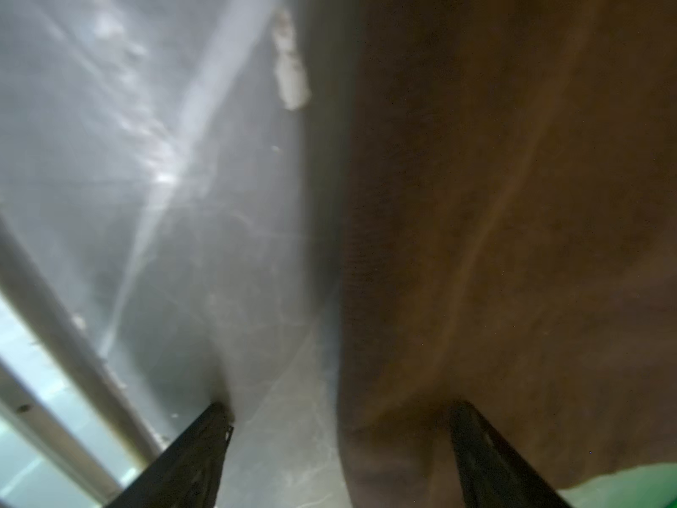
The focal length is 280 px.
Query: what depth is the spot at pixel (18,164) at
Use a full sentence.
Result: The scene depth at the spot at pixel (18,164) is 1.9 inches.
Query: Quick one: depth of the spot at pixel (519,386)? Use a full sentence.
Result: The spot at pixel (519,386) has a depth from the camera of 4.4 inches.
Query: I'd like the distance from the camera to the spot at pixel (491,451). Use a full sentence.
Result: From the viewpoint of this photo, the spot at pixel (491,451) is 2.8 inches away.
